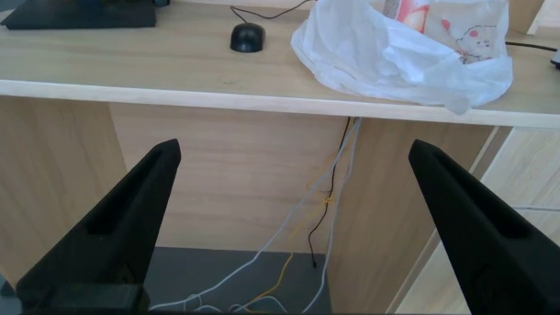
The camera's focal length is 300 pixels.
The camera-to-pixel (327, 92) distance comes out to 0.357 m.
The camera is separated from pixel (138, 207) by 0.088 m.
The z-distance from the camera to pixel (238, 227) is 1.139 m.
